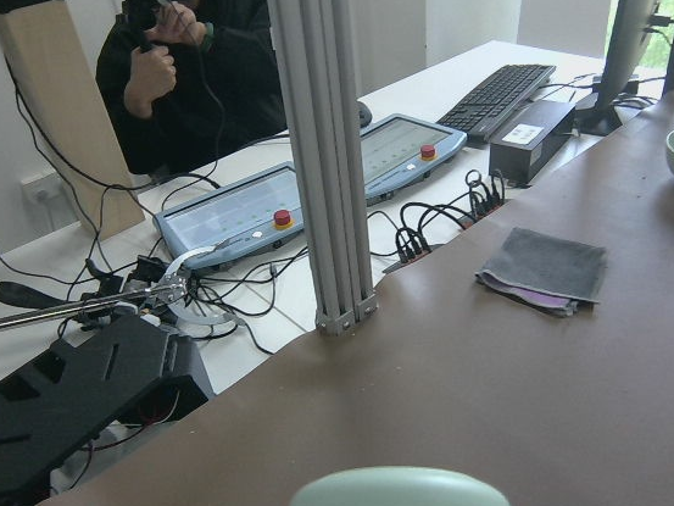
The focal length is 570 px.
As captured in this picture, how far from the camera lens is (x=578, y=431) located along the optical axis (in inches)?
19.55

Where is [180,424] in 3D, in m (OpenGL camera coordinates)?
(-0.152, -0.167, -0.552)

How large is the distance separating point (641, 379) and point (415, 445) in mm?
231

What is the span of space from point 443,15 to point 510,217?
1862 mm

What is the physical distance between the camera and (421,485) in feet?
0.415

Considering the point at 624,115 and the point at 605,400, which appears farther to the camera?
the point at 624,115

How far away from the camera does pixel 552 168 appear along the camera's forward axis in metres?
1.084

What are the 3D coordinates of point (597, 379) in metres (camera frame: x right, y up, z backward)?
(0.254, -0.123, -0.540)

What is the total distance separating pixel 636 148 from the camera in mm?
904

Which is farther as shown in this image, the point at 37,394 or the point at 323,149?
the point at 37,394

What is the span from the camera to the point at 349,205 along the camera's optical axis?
1.841 feet

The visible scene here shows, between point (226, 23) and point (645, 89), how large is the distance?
0.975 metres

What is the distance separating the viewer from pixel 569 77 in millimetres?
1411

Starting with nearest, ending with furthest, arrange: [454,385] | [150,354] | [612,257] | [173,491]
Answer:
[173,491] < [454,385] < [150,354] < [612,257]

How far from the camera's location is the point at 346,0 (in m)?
0.468

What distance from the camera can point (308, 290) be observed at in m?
0.867

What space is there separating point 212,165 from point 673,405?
1012mm

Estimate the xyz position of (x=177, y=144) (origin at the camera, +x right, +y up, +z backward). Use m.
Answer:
(-0.368, 0.250, -1.329)

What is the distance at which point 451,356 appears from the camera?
58.6 cm

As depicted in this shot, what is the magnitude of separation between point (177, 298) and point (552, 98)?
3.218ft

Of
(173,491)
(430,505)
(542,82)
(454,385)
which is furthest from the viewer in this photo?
(542,82)

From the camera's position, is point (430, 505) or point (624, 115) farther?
point (624, 115)

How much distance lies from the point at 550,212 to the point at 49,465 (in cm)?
66.6
